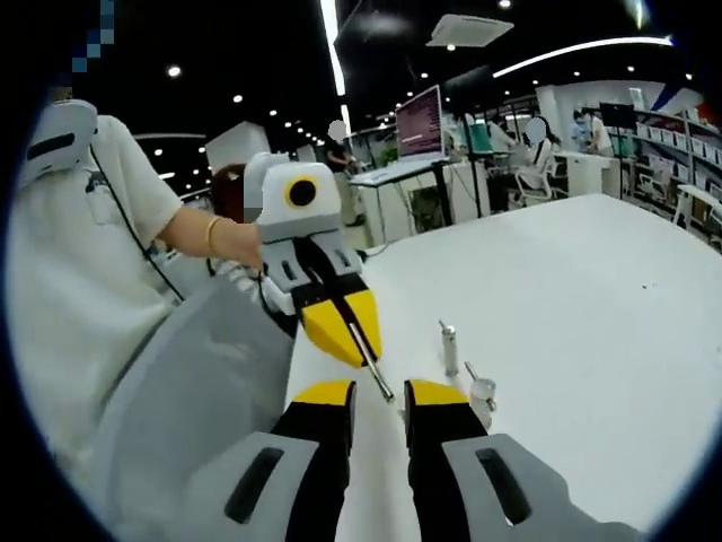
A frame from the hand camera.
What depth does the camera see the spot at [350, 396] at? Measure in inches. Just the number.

3.6

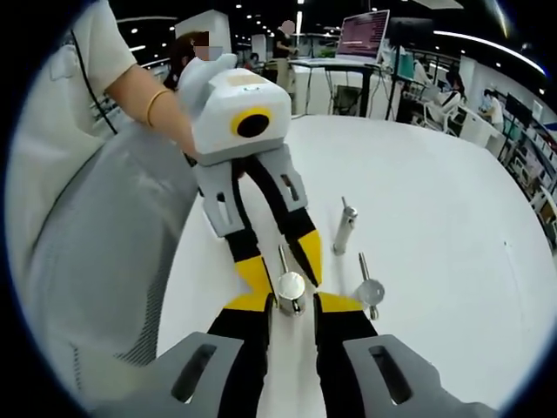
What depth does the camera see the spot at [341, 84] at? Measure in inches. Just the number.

61.9

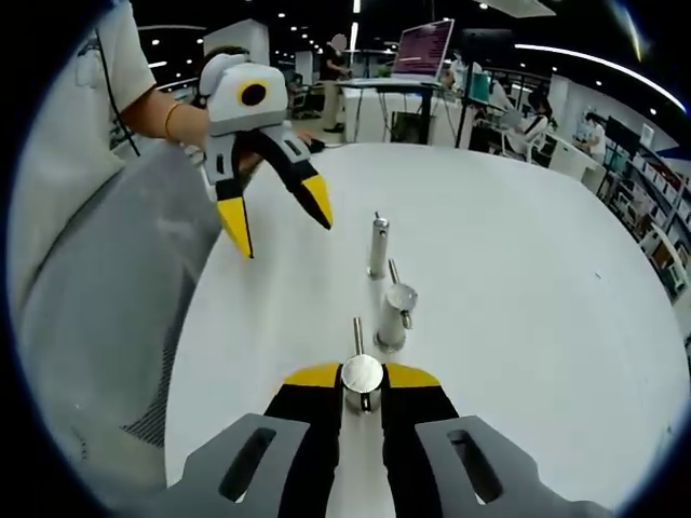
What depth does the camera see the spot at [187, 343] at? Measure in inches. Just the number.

6.4

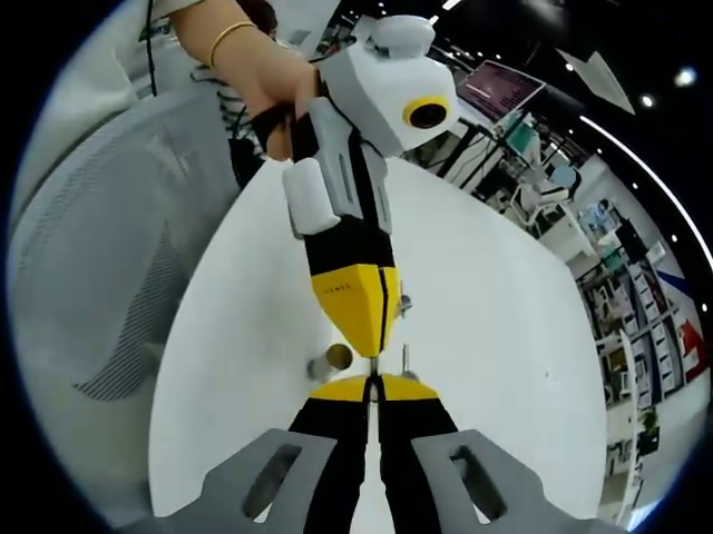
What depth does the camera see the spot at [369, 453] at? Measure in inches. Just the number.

6.7

